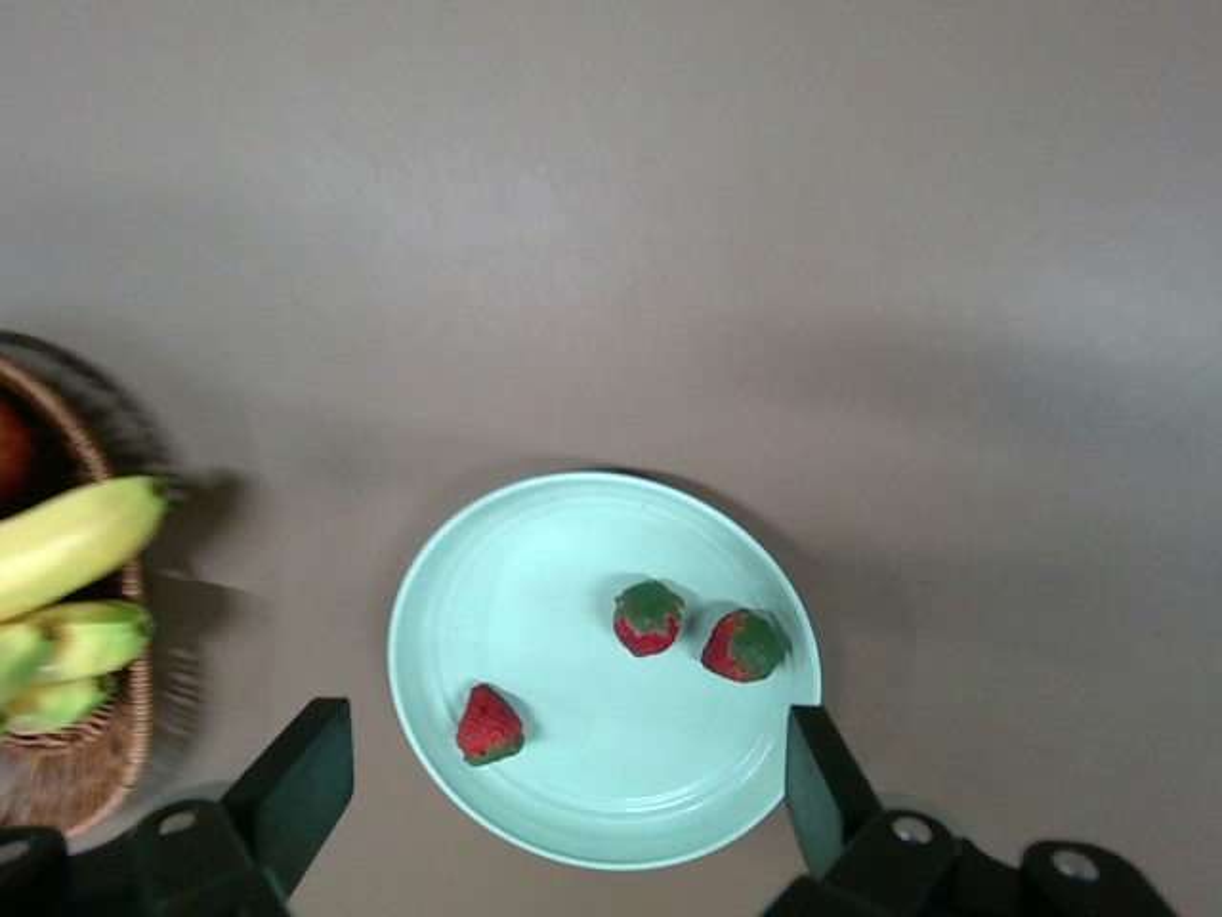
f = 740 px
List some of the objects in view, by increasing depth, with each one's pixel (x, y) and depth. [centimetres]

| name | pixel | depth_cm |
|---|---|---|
| yellow banana | [77, 537] | 30.8 |
| yellow banana | [23, 646] | 30.9 |
| red strawberry | [743, 646] | 31.1 |
| red strawberry | [648, 616] | 32.3 |
| yellow banana | [90, 639] | 32.5 |
| red apple | [18, 444] | 34.2 |
| yellow banana | [41, 707] | 34.9 |
| red strawberry | [489, 730] | 35.0 |
| light turquoise plate | [627, 763] | 36.5 |
| brown wicker basket | [69, 780] | 40.6 |

